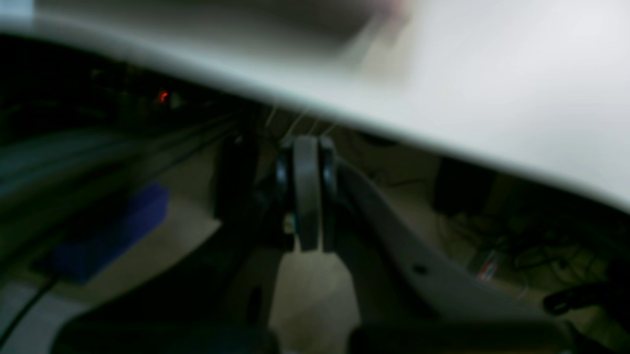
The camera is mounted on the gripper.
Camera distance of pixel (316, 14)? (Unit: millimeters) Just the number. 129
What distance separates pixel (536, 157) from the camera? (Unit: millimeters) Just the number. 158
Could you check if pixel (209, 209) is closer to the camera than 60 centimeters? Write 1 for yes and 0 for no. 0
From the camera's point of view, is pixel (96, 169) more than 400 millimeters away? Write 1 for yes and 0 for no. 0
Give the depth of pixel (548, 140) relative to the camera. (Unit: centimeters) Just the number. 15.5
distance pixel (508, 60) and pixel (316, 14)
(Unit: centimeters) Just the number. 10.3
